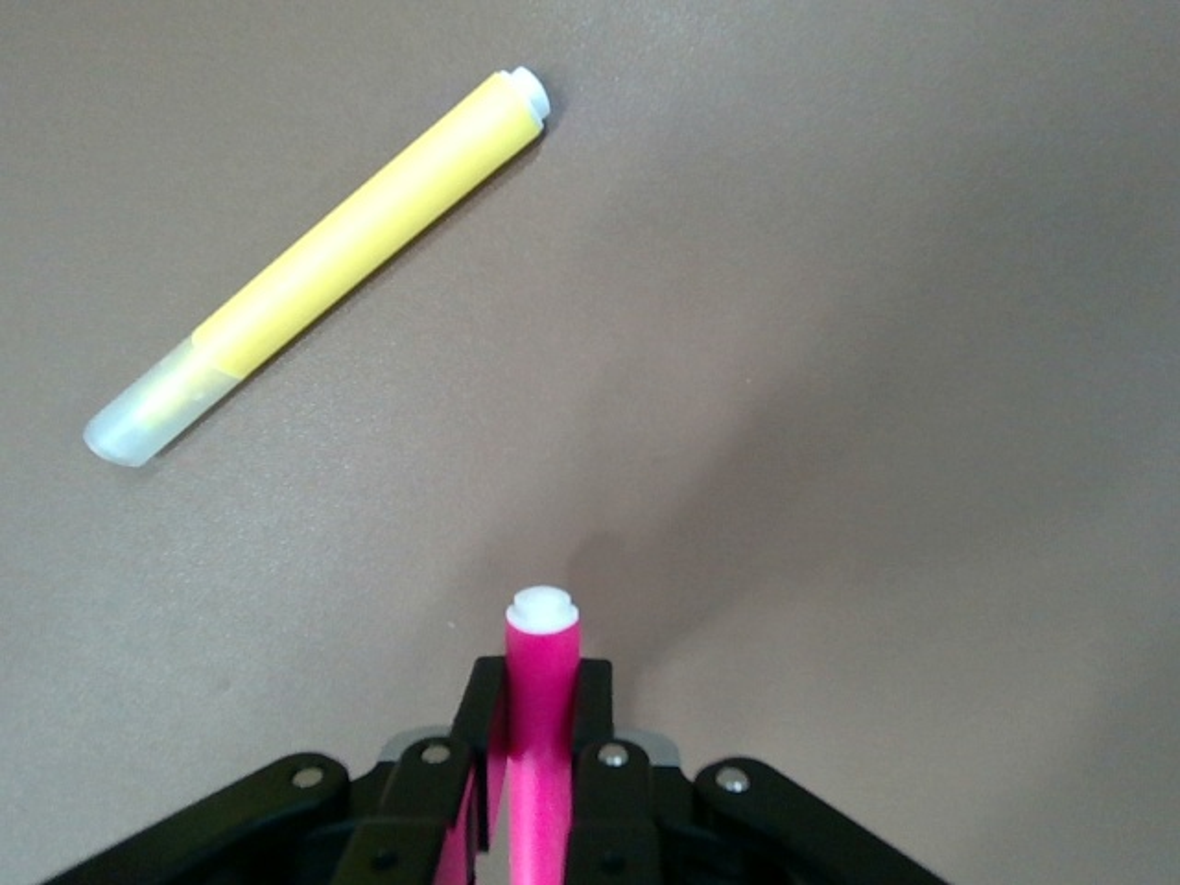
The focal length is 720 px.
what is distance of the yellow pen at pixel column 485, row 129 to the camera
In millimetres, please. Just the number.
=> 156
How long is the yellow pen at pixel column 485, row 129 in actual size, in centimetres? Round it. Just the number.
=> 13
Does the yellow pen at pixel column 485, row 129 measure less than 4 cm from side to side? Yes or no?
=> Yes
